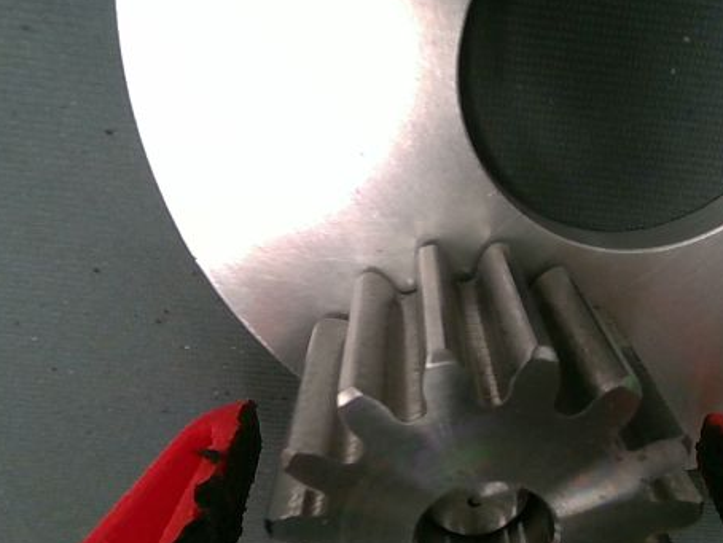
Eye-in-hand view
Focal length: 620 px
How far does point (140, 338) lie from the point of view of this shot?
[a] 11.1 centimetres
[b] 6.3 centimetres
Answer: [a] 11.1 centimetres
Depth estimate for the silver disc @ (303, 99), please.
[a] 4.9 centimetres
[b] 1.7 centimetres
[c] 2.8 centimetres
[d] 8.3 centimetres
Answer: [d] 8.3 centimetres
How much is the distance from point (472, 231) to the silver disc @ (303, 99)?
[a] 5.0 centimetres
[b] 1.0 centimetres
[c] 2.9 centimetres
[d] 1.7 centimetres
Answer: [c] 2.9 centimetres
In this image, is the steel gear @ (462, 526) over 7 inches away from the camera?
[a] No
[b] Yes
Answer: [a] No
